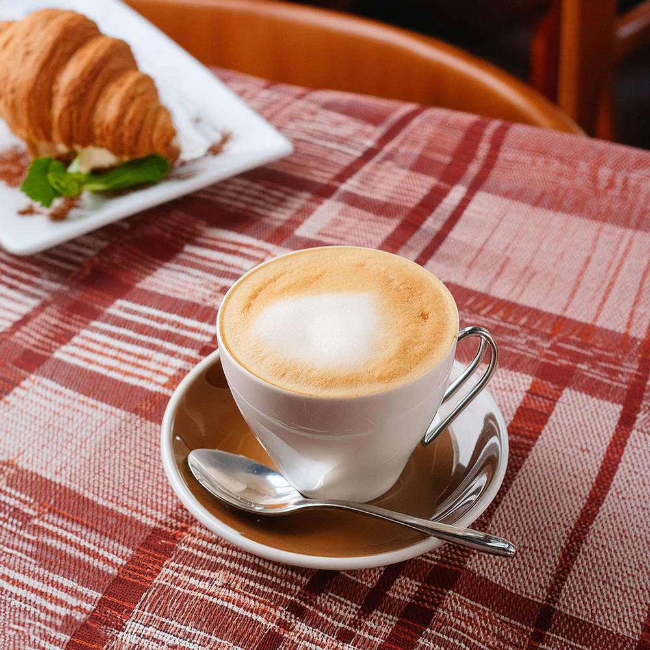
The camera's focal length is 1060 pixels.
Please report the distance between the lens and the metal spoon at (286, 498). 44.3 cm.
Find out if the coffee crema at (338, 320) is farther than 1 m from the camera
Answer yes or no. No.
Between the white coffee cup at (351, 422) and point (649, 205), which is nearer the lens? The white coffee cup at (351, 422).
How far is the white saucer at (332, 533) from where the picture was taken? 43.0 cm.
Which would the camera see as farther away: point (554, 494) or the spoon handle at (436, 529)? Point (554, 494).
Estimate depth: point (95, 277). 61.9 cm.
